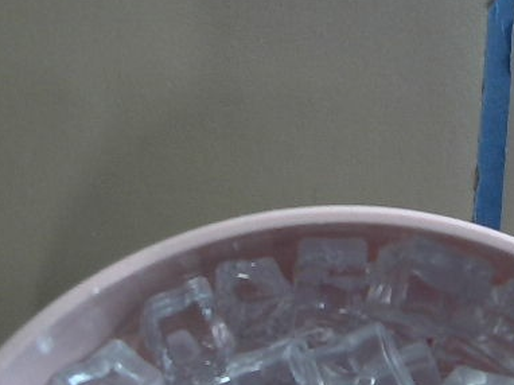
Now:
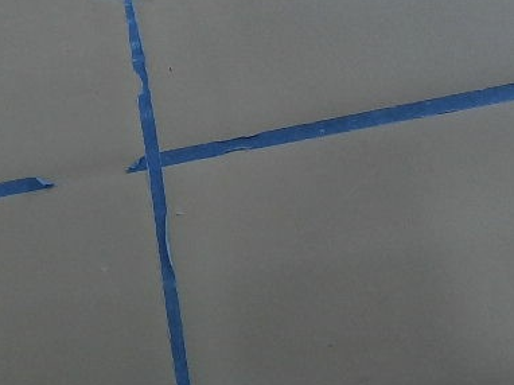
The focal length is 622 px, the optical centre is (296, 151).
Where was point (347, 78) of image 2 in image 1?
out of view
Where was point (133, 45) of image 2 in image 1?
out of view
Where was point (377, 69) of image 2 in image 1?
out of view
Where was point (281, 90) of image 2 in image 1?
out of view
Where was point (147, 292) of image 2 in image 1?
out of view
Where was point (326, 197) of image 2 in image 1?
out of view
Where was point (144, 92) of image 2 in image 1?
out of view
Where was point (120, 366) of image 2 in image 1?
out of view
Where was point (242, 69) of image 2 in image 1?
out of view
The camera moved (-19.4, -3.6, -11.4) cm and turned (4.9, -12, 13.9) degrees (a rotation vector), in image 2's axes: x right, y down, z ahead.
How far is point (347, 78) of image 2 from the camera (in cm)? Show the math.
Match in image 1: out of view, so can't triangulate
Depth by eye ≈ 38.7 cm
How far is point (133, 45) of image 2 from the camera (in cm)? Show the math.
Match in image 1: out of view, so can't triangulate
Depth by eye ≈ 41.8 cm
